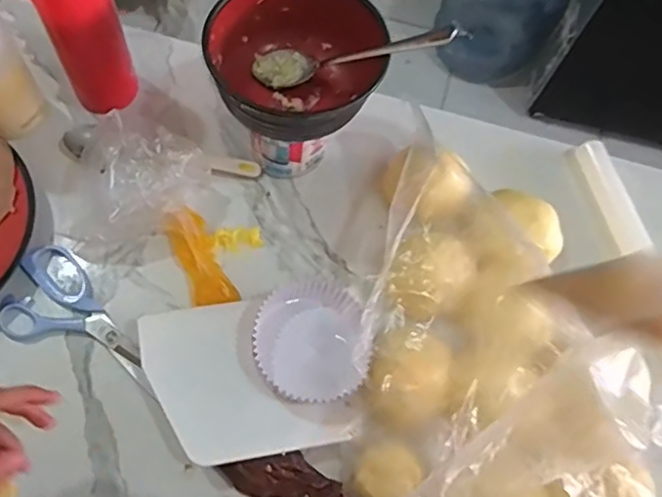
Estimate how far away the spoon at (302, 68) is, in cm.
49.4
